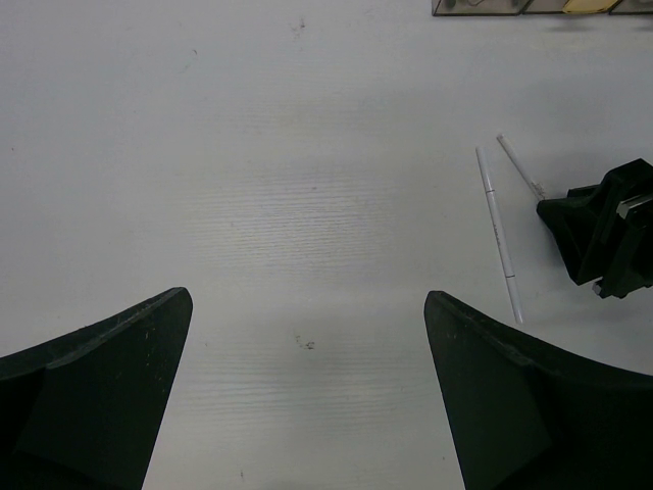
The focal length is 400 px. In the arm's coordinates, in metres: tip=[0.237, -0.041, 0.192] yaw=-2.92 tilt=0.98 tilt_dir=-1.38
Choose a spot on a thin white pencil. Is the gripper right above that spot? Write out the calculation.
Thin white pencil: pixel (511, 281)
Where the gripper would land: (307, 293)
Error right in the picture ≈ 0.171 m
Error up in the picture ≈ 0.010 m
Picture right, in the arm's axes = (cos(yaw), sin(yaw)) = (cos(-2.92), sin(-2.92)) = (-0.976, -0.220)
Picture up, in the arm's axes = (-sin(yaw), cos(yaw)) = (0.220, -0.976)
Move = error right × picture right + error up × picture up = 0.171 × (-0.976, -0.220) + 0.010 × (0.220, -0.976) = (-0.165, -0.047) m
Goal = tip + move = (0.237, -0.041) + (-0.165, -0.047) = (0.072, -0.088) m
Distance to move = √((-0.165)² + (-0.047)²) = 0.172 m
Lined up (within 0.02 m)? 0.172 ≥ 0.02, so no
